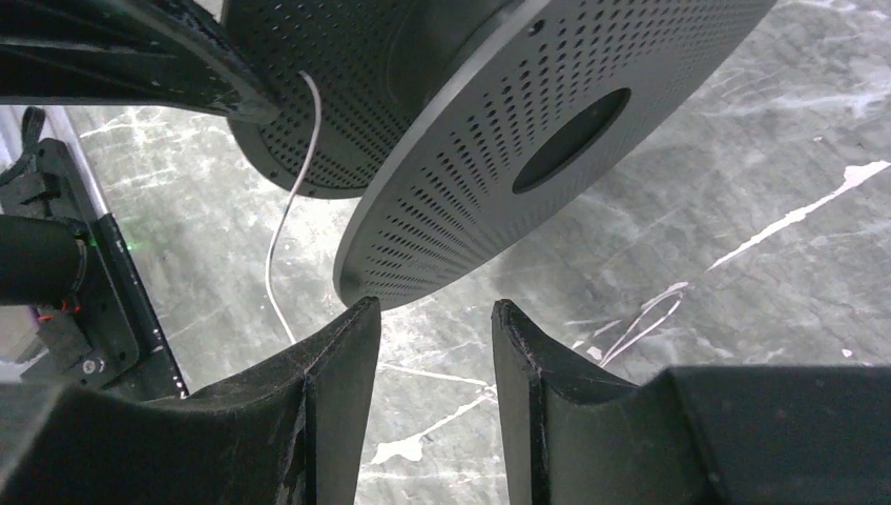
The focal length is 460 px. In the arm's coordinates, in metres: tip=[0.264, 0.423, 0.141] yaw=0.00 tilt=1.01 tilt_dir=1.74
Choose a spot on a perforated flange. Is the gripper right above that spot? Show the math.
Perforated flange: at (496, 130)
Going straight down, the gripper lands at: (501, 306)
Error right in the image: about 0.027 m
Error up in the image: about 0.044 m
Image right, in the arm's axes = (cos(yaw), sin(yaw)) = (cos(0.00), sin(0.00)) = (1.000, 0.000)
Image up, in the arm's axes = (-sin(yaw), cos(yaw)) = (0.000, 1.000)
Move = error right * image right + error up * image up = 0.027 * (1.000, 0.000) + 0.044 * (0.000, 1.000) = (0.027, 0.044) m
Goal = tip + move = (0.264, 0.423) + (0.027, 0.044) = (0.291, 0.467) m
Distance to move = sqrt(0.027^2 + 0.044^2) = 0.052 m
Lined up (within 0.02 m)? 0.052 >= 0.02, so no
